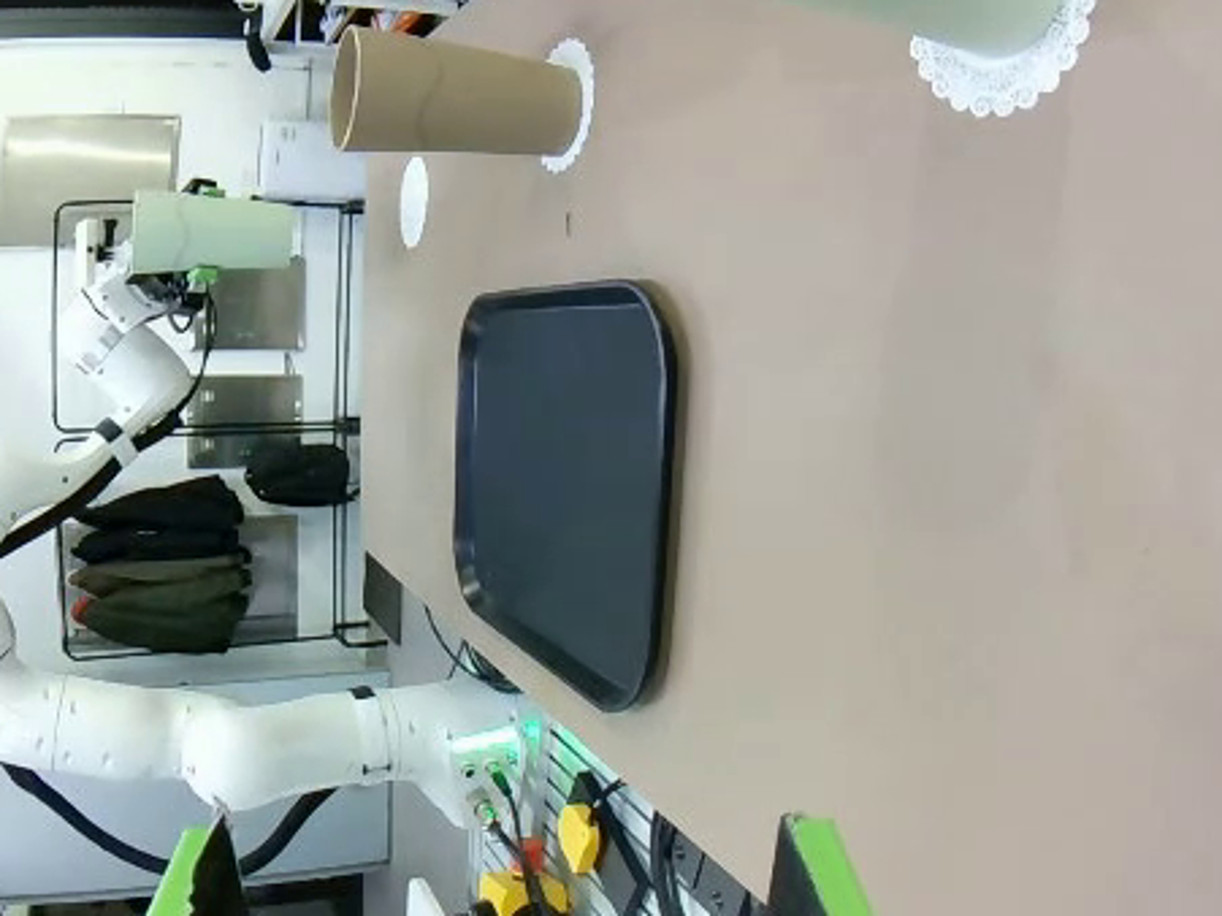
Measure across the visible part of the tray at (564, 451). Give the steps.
True size ≈ 26.2 cm
Opposite edges: (556, 674), (571, 289)
Size in the image = sqrt((571 - 556)^2 + (674 - 289)^2) = 385 px
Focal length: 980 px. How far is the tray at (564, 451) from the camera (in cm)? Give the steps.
Depth = focal length * true size / size in the image = 980 * 26.2 / 385 = 66.7 cm
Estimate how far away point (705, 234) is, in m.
0.491
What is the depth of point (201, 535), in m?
4.127
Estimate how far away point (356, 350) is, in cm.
444.4
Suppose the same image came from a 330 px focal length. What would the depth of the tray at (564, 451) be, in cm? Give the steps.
Depth = focal length * true size / size in the image = 330 * 26.2 / 385 = 22.5 cm
